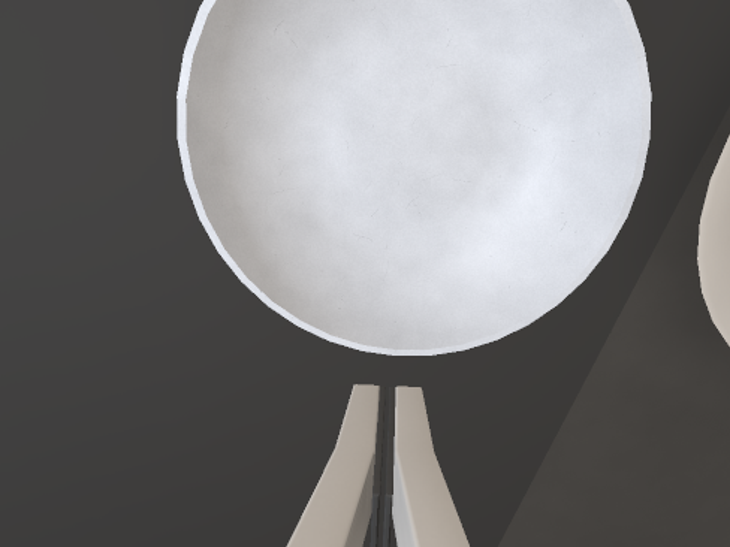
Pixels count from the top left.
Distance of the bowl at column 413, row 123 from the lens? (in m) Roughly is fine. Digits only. 0.20
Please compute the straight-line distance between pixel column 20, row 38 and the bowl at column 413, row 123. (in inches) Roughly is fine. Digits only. 6
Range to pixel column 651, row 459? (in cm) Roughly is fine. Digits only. 27
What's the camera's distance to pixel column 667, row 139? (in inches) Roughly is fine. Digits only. 8
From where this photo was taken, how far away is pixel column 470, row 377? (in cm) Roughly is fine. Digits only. 25
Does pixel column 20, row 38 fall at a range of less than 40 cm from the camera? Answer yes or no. Yes.
